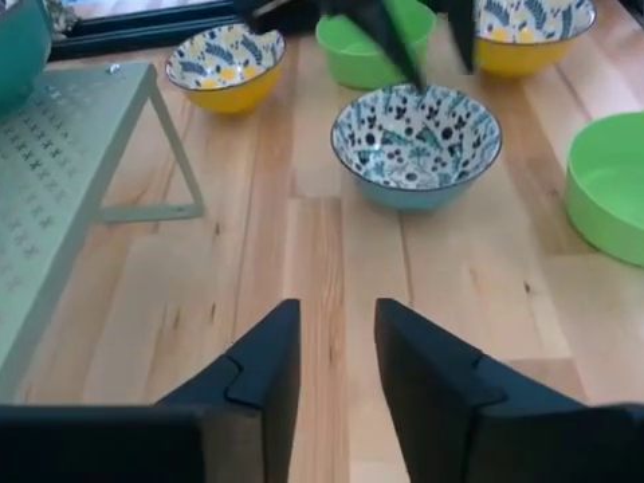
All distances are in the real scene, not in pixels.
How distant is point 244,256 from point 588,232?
0.244 meters

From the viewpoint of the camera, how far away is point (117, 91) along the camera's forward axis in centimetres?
24.9

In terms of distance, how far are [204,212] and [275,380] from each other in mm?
321

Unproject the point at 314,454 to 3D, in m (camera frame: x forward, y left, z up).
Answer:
(0.244, 0.004, -0.120)

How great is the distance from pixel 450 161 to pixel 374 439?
21.7 centimetres

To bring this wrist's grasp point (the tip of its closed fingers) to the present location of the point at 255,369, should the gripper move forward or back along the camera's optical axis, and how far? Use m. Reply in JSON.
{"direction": "back", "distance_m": 0.042}

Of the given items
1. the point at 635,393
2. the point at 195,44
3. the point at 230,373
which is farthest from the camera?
the point at 195,44

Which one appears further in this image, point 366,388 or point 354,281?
point 354,281

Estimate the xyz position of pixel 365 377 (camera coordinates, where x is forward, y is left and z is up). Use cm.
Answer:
(26.8, -2.6, -8.4)

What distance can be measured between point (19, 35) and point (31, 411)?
24.6 centimetres

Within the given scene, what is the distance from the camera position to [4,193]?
0.659ft

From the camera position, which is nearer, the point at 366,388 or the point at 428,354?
the point at 428,354

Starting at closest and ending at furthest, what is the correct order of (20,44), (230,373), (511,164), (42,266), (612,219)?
(230,373) → (42,266) → (20,44) → (612,219) → (511,164)

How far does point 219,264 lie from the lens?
1.092 feet

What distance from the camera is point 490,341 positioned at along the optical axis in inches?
10.82

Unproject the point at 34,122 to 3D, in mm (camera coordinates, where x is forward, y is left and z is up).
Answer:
(236, 162, 67)

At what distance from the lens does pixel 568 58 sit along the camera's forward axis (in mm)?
451

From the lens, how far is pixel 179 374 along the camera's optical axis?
0.920 feet

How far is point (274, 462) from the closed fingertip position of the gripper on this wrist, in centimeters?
4.6

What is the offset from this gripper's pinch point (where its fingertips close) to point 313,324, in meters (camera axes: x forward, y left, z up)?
(0.185, 0.011, -0.036)

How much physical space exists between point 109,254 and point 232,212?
10.8 centimetres

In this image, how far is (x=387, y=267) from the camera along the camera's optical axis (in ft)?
1.039

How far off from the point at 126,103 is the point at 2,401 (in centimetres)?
16.4

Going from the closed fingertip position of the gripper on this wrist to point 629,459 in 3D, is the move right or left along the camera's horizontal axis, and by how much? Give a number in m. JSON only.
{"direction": "right", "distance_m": 0.021}

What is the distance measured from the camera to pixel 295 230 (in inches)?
13.68

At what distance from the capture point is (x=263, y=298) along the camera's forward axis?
0.310 m
